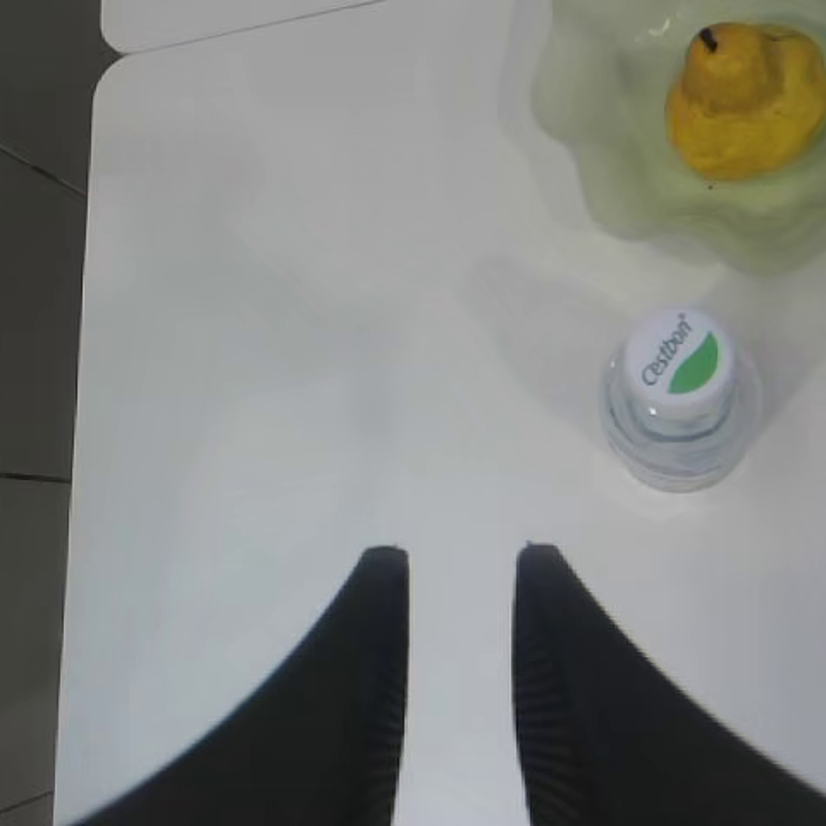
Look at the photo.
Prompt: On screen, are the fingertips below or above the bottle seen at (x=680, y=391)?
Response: Below

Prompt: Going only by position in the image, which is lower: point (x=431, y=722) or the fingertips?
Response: Point (x=431, y=722)

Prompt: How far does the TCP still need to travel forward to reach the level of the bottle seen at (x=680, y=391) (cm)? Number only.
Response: 13.4

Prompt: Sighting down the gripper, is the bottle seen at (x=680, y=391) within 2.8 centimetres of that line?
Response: No

